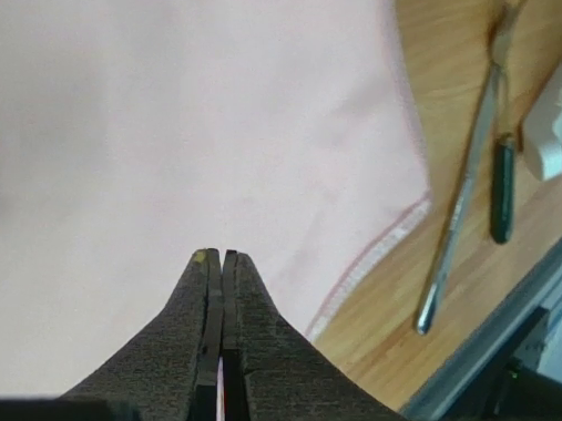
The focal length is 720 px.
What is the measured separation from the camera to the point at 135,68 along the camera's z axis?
194mm

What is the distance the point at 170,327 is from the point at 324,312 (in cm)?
22.8

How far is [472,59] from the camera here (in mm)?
376

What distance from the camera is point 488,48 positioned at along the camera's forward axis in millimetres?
388

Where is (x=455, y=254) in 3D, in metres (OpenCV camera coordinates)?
(0.103, 0.026, 0.440)

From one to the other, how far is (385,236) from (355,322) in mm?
45

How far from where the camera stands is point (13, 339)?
0.618ft

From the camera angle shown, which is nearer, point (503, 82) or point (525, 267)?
point (503, 82)

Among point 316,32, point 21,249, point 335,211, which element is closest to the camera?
point 21,249

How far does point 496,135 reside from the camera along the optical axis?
0.432 m

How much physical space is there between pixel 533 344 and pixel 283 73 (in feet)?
1.513

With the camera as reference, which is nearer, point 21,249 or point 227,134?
point 21,249

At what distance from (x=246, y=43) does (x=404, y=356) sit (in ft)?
0.828

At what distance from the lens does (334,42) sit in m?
0.268

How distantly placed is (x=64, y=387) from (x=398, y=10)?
0.198 metres

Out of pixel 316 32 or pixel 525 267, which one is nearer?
pixel 316 32

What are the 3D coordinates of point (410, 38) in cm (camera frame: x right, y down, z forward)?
(5.6, -7.5, 31.6)

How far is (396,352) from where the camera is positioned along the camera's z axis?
1.348 ft

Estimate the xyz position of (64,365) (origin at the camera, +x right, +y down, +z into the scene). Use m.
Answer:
(-0.063, 0.045, 0.206)

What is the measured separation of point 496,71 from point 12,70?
30.2 centimetres

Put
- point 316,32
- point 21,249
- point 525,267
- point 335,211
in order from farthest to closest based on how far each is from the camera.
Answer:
point 525,267 → point 335,211 → point 316,32 → point 21,249

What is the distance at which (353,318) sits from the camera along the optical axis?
35.5cm

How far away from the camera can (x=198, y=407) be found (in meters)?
0.076
